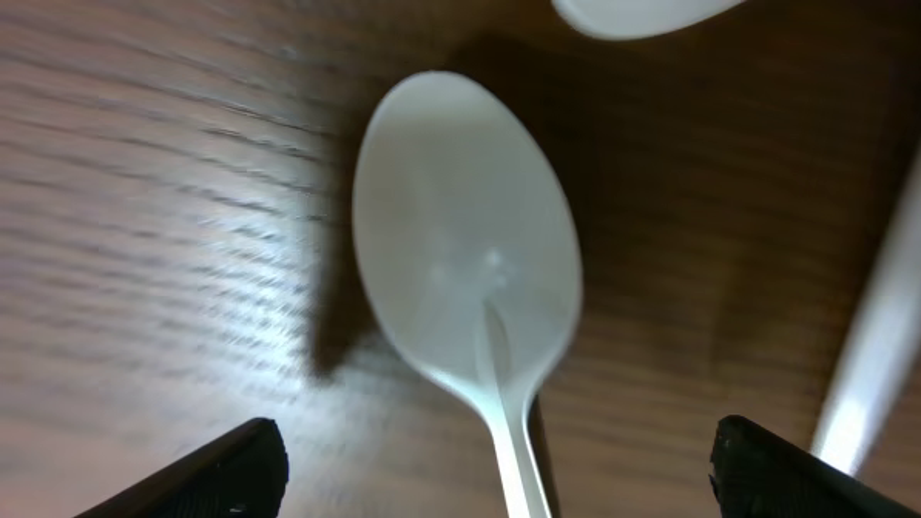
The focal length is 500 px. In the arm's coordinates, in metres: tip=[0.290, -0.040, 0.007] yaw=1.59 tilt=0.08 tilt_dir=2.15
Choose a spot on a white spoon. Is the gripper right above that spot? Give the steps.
White spoon: at (468, 245)
Where the gripper would land: (482, 394)
Error right in the picture ≈ -0.002 m
Error up in the picture ≈ 0.035 m
Picture right, in the arm's axes = (cos(yaw), sin(yaw)) = (cos(1.59), sin(1.59)) = (-0.019, 1.000)
Picture up, in the arm's axes = (-sin(yaw), cos(yaw)) = (-1.000, -0.019)
Move = error right · picture right + error up · picture up = -0.002 · (-0.019, 1.000) + 0.035 · (-1.000, -0.019) = (-0.035, -0.003) m
Goal = tip + move = (0.290, -0.040) + (-0.035, -0.003) = (0.255, -0.043) m
Distance to move = √((-0.035)² + (-0.003)²) = 0.035 m
Lined up (within 0.02 m)? 0.035 ≥ 0.02, so no
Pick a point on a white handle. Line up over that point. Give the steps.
White handle: at (904, 264)
Where the gripper would land: (482, 394)
Error right in the picture ≈ 0.091 m
Error up in the picture ≈ 0.030 m
Picture right, in the arm's axes = (cos(yaw), sin(yaw)) = (cos(1.59), sin(1.59)) = (-0.019, 1.000)
Picture up, in the arm's axes = (-sin(yaw), cos(yaw)) = (-1.000, -0.019)
Move = error right · picture right + error up · picture up = 0.091 · (-0.019, 1.000) + 0.030 · (-1.000, -0.019) = (-0.032, 0.090) m
Goal = tip + move = (0.290, -0.040) + (-0.032, 0.090) = (0.258, 0.050) m
Distance to move = √((-0.032)² + 0.090²) = 0.096 m
Lined up before moving (within 0.02 m)? 0.096 ≥ 0.02, so no
